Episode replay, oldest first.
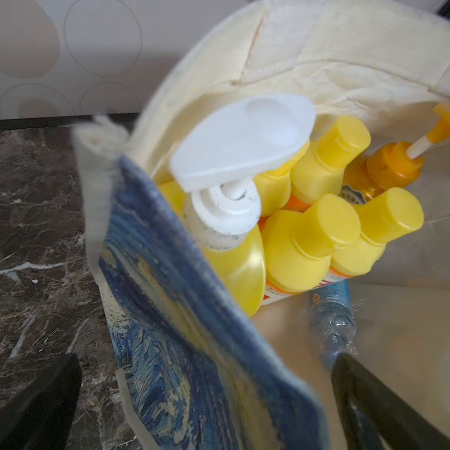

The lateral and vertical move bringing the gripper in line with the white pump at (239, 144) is 1 centimetre to the right and 7 centimetres up.
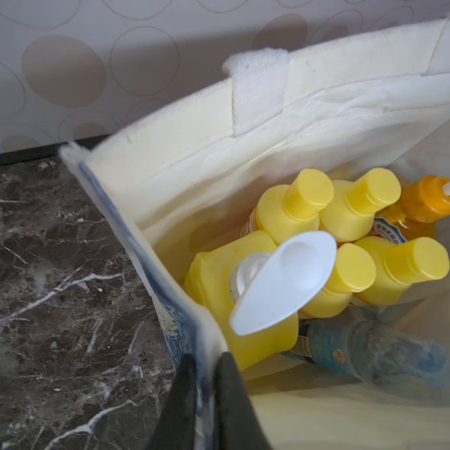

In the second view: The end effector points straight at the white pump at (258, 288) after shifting 2 centimetres to the right and 2 centimetres up.
